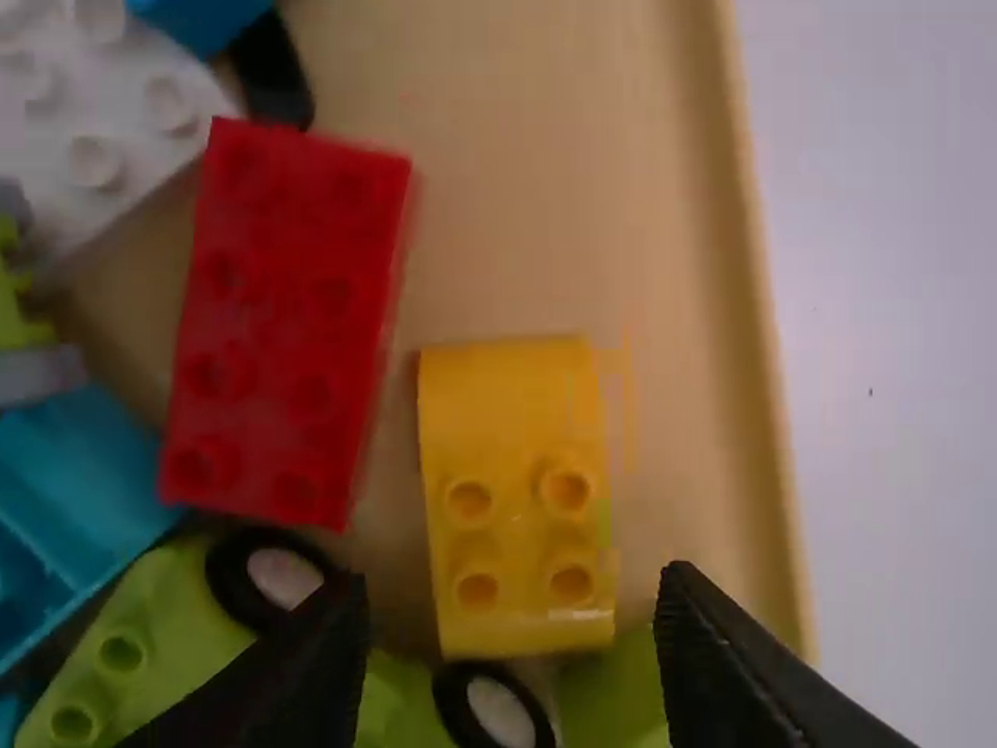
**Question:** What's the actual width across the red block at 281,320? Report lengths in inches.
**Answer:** 1.3 in

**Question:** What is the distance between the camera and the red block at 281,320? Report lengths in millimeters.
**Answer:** 99 mm

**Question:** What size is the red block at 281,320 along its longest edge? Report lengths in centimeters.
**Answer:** 6.4 cm

